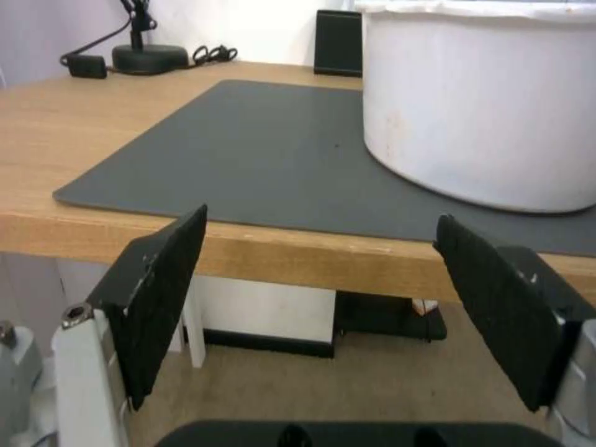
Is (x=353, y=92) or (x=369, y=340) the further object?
(x=369, y=340)

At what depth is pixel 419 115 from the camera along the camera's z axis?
0.661ft

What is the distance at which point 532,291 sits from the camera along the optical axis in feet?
0.257

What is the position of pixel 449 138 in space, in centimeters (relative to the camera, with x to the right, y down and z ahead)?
(9.9, -4.2, 19.4)

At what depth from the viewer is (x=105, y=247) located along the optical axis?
7.17 inches

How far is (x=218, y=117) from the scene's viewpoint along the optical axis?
0.345 metres

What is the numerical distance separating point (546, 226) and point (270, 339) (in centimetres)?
100.3

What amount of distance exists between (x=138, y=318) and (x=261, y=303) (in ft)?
3.317

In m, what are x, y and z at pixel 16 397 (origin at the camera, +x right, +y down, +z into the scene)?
(-0.066, 0.031, 0.070)

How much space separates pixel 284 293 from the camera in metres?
1.056

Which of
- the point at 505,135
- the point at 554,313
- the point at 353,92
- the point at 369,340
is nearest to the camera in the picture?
the point at 554,313

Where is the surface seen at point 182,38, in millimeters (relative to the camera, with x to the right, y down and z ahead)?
(-292, -356, 763)

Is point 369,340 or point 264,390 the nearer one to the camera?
point 264,390

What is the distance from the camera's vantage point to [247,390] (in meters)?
0.994

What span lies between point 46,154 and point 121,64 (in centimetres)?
39.6

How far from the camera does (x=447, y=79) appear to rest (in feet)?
0.593

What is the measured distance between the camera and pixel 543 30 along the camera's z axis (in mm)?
152

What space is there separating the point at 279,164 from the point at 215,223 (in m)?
0.083

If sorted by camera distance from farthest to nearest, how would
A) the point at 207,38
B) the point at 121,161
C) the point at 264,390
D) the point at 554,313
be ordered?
the point at 264,390 → the point at 207,38 → the point at 121,161 → the point at 554,313

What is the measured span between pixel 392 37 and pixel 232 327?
1032mm

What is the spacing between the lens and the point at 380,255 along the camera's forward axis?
166mm

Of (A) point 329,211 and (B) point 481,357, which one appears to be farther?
(B) point 481,357

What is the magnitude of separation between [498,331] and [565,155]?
0.472ft
